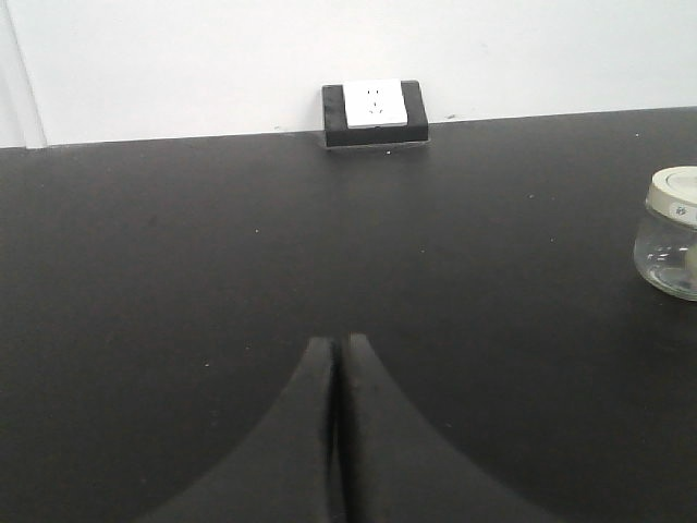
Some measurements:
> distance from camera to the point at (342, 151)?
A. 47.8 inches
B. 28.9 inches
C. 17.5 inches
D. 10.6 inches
B.
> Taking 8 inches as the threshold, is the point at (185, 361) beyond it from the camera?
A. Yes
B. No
A.
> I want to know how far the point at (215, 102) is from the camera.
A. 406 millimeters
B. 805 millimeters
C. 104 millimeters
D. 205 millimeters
B.
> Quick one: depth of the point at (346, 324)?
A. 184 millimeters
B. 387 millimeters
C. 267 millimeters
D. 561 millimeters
B.
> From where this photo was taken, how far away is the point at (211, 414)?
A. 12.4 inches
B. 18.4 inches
A.
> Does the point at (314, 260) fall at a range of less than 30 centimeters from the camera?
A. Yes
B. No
B.
